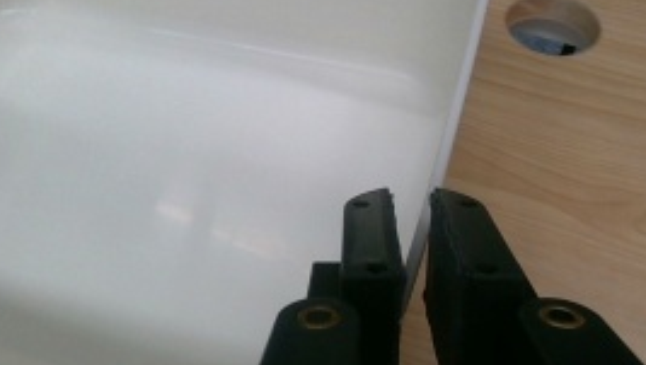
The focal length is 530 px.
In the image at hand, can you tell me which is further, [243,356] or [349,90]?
[349,90]

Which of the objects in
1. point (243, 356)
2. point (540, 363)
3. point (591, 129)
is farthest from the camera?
point (591, 129)

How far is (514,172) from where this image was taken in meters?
0.224

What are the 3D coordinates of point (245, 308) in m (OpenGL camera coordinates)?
(-0.030, -0.049, -0.202)

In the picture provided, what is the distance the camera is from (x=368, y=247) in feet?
0.282

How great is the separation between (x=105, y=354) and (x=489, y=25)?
239 millimetres

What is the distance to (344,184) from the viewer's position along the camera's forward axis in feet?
0.743

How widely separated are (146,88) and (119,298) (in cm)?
10.9

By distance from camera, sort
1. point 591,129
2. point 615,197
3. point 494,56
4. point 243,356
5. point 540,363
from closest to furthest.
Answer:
point 540,363 < point 243,356 < point 615,197 < point 591,129 < point 494,56

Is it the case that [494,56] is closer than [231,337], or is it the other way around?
[231,337]

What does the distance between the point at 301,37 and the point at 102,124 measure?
0.103 meters

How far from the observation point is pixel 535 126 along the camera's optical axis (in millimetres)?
237

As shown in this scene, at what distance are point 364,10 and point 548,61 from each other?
0.098 m

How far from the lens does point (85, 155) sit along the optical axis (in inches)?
9.71

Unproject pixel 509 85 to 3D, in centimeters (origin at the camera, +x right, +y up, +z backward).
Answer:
(9.1, 4.7, -25.3)

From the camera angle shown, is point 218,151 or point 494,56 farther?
point 494,56

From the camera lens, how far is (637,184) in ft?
0.708

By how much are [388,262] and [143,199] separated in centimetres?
17.4

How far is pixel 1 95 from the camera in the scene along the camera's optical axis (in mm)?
272

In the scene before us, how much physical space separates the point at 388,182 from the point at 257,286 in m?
0.070

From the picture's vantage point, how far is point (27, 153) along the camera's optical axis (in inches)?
9.86

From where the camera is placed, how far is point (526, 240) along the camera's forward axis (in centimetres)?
20.5

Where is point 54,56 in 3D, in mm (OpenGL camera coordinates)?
(-139, 65, -285)
